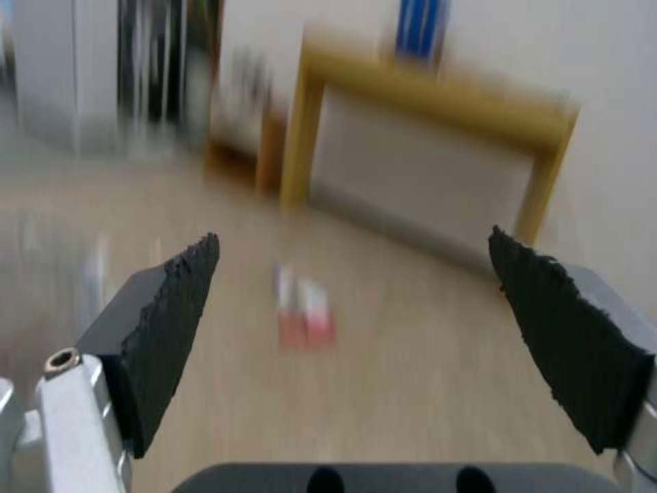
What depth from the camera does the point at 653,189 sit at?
1355 mm

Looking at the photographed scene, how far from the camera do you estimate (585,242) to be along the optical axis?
145.5 cm
